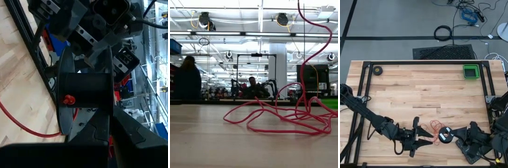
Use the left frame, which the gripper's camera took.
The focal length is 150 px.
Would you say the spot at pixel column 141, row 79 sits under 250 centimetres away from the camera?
no
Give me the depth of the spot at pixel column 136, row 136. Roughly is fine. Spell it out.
six centimetres
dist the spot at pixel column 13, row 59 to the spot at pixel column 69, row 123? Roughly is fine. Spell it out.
forty-nine centimetres
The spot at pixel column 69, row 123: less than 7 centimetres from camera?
no
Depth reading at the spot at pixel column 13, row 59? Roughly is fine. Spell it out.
fifty-five centimetres
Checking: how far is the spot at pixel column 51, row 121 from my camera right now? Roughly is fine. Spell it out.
seventy-three centimetres
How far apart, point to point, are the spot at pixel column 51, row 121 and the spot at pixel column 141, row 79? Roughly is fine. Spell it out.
four hundred fifty-seven centimetres
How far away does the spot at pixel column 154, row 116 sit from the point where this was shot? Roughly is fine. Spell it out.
four hundred sixty-four centimetres
